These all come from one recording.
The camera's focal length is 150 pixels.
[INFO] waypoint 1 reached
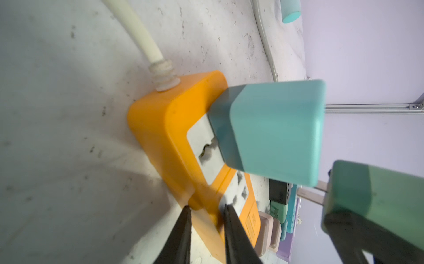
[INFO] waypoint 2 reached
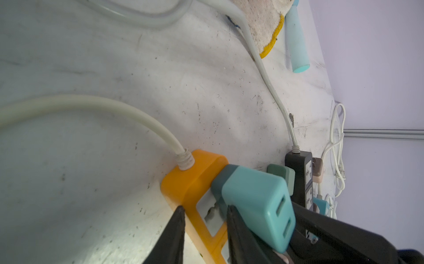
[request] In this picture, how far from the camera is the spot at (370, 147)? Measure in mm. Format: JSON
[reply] {"value_mm": 687}
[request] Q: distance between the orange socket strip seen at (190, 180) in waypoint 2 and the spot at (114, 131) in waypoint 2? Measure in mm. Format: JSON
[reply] {"value_mm": 57}
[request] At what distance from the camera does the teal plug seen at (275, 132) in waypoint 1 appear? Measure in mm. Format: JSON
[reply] {"value_mm": 58}
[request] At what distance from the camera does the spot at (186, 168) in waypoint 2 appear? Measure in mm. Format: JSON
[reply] {"value_mm": 113}
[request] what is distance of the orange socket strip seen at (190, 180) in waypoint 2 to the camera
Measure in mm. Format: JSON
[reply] {"value_mm": 103}
